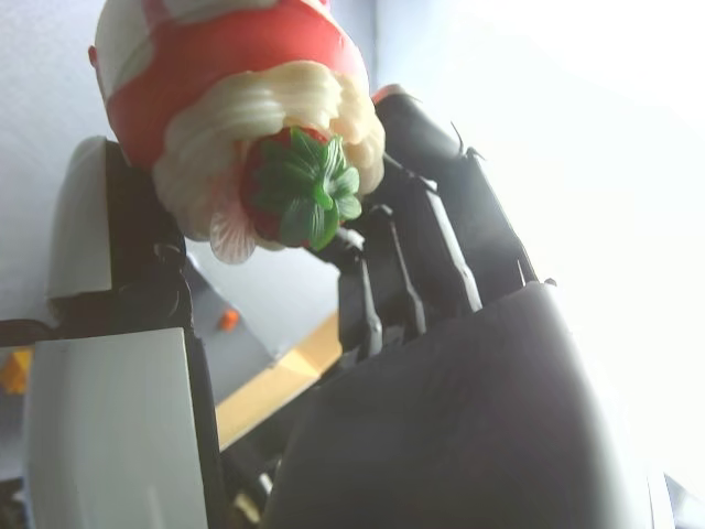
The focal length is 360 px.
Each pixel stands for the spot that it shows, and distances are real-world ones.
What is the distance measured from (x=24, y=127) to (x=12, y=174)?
0.102ft

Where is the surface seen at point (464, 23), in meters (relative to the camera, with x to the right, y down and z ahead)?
(0.065, -0.194, 0.271)

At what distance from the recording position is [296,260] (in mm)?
260

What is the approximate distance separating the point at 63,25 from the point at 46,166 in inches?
3.25

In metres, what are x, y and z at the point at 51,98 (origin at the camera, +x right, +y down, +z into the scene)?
(-0.177, -0.099, 0.191)

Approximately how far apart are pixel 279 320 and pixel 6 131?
17.9 cm

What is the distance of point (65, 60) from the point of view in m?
0.184

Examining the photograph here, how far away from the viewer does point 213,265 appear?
10.17 inches

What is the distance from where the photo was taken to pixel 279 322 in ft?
0.803

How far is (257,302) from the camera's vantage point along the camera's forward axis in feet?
0.819

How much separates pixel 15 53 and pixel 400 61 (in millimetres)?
278

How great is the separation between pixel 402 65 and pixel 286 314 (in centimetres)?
25.8

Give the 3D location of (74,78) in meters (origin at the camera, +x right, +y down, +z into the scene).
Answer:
(-0.165, -0.110, 0.193)

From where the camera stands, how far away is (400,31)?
1.036ft

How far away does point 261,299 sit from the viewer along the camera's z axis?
0.251 m

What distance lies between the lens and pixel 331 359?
40.7 centimetres

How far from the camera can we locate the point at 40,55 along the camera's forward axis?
6.88 inches
